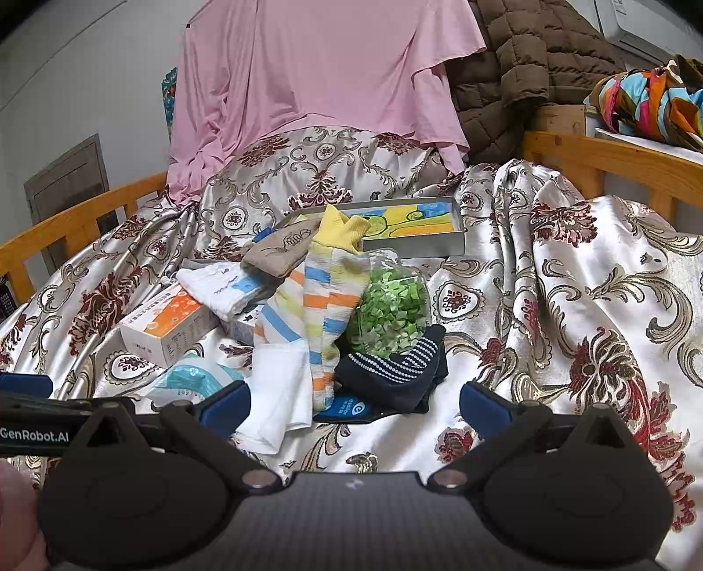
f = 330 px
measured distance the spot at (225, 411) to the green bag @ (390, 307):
21.7 centimeters
